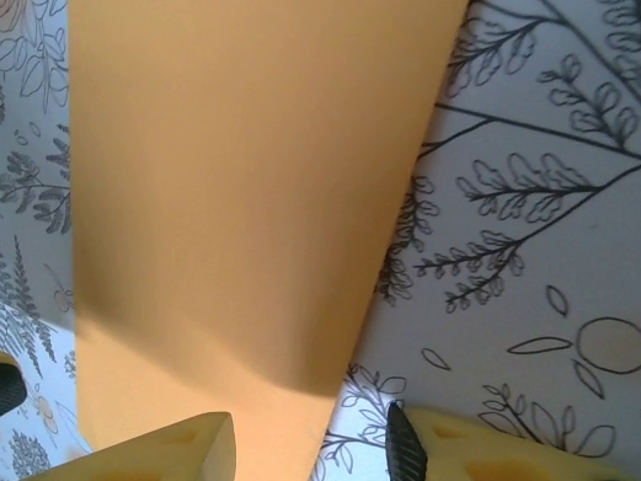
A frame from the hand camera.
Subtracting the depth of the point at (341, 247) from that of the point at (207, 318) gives twenty-eight millimetres.
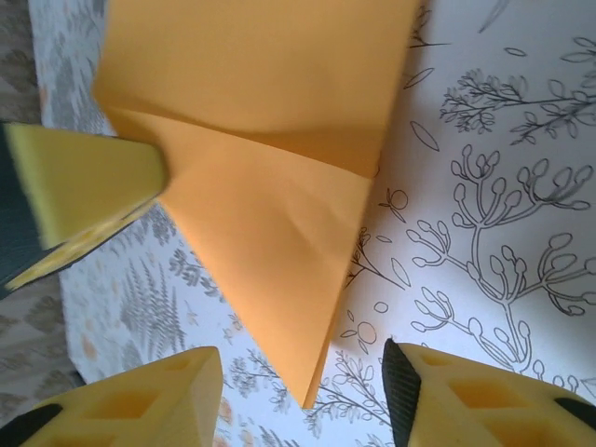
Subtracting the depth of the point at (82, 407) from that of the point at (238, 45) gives fifty-one millimetres.
